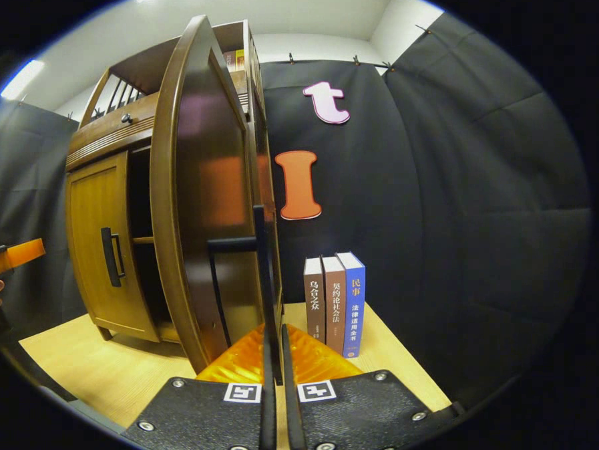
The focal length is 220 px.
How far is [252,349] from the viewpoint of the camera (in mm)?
102

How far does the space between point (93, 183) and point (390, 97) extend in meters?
1.28

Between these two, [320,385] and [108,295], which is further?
[108,295]

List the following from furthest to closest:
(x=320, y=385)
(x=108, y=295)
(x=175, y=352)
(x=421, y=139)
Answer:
1. (x=421, y=139)
2. (x=175, y=352)
3. (x=108, y=295)
4. (x=320, y=385)

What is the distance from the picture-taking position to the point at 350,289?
1.268 feet

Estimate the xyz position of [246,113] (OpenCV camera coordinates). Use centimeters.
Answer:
(-9.2, -24.2, 34.5)

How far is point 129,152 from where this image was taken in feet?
1.12

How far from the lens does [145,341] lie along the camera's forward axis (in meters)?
0.45

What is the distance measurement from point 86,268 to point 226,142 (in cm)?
54.7

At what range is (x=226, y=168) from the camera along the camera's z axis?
22.2 centimetres

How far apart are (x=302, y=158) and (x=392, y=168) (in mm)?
400

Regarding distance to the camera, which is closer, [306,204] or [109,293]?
[109,293]

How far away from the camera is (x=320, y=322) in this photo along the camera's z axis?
1.321 ft

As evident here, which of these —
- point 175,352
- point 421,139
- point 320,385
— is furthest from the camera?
point 421,139

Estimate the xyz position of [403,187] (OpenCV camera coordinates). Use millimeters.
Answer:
(459, -182, 847)

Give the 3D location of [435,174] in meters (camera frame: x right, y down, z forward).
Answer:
(0.608, -0.248, 0.780)

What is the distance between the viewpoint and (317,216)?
0.86 meters

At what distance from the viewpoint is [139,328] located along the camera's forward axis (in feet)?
1.20

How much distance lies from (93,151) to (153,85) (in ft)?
2.05

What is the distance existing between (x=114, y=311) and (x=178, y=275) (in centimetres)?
53.4

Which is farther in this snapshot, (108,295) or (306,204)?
(306,204)

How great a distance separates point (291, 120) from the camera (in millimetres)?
840

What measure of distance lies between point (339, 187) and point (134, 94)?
3.534 feet
